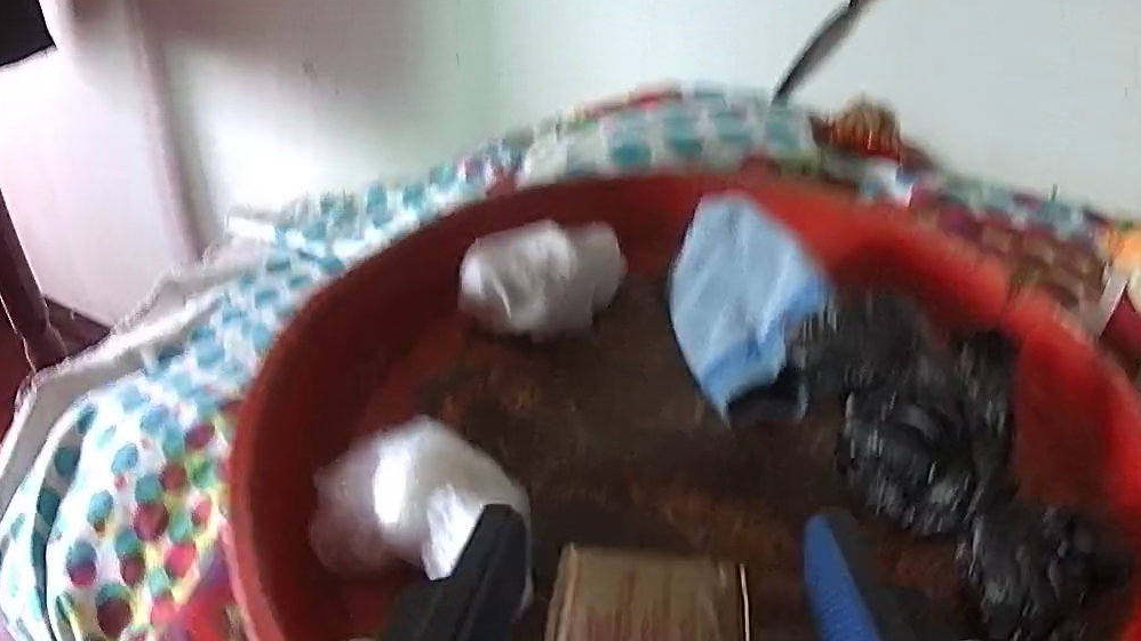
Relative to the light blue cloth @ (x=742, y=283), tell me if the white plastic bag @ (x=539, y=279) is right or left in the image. left
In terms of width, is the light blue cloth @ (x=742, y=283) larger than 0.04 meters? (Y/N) Y
